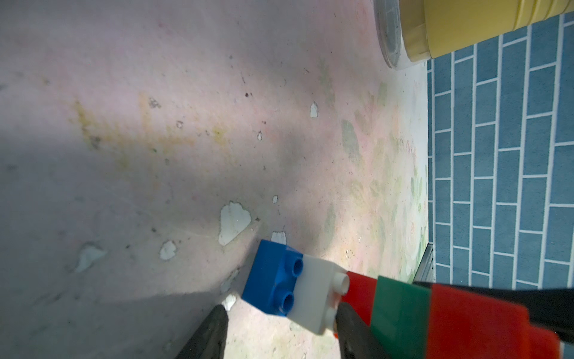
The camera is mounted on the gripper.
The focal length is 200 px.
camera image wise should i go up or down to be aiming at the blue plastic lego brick up
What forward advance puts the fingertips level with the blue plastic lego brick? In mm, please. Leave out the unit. 12
